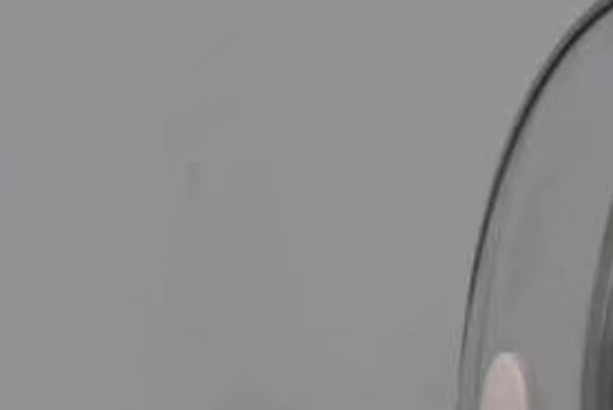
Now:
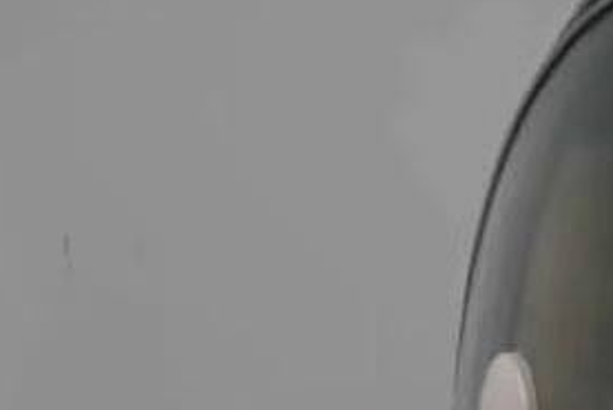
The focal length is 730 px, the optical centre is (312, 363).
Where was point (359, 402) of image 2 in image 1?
[458, 334]
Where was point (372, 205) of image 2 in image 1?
[486, 150]
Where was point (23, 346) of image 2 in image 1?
[148, 258]
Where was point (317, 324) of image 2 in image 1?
[424, 258]
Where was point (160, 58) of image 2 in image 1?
[298, 0]
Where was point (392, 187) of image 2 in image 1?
[506, 134]
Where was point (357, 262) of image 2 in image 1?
[467, 203]
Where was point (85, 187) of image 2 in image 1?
[218, 115]
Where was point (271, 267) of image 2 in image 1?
[385, 201]
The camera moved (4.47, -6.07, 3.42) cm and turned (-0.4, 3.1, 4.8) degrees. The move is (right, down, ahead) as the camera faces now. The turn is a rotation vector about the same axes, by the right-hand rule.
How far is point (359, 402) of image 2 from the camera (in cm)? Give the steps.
Match in image 1: (458, 334)
Lens distortion: small
Without the rotation = (458, 334) rotated by (0.4, -3.1, -4.8) degrees = (414, 319)
Parallax in y = 319 - 402 = -83 px
Pixels from centre = 319 - 363 = -44 px
Depth = (focal length * move down - pixels from centre * move ahead) / parallax = (730 * (-6.07) - (-44) * 3.42) / (-83) = (-4431.1 - (-150.48)) / (-83) = -4280.62 / (-83) = 51.6 cm
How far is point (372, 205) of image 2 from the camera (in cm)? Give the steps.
Match in image 1: (486, 150)
Lens distortion: small
Without the rotation = (486, 150) rotated by (0.4, -3.1, -4.8) degrees = (427, 135)
Parallax in y = 135 - 205 = -70 px
Pixels from centre = 135 - 363 = -228 px
Depth = (focal length * move down - pixels from centre * move ahead) / parallax = (730 * (-6.07) - (-228) * 3.42) / (-70) = (-4431.1 - (-779.76)) / (-70) = -3651.34 / (-70) = 52.2 cm
